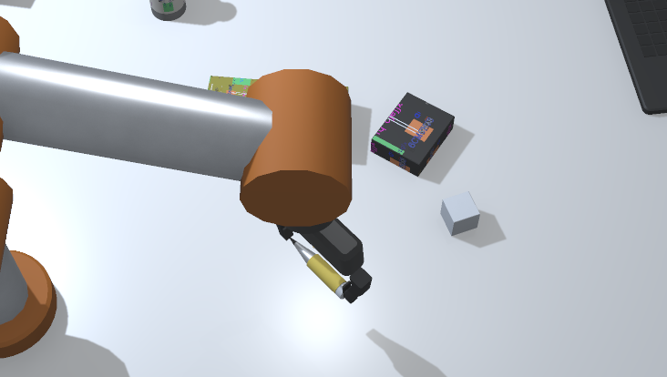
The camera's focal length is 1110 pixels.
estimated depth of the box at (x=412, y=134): 4.5 feet
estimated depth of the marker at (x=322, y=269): 3.8 feet
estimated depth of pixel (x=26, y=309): 4.1 feet
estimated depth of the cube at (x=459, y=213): 4.3 feet
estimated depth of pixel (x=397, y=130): 4.5 feet
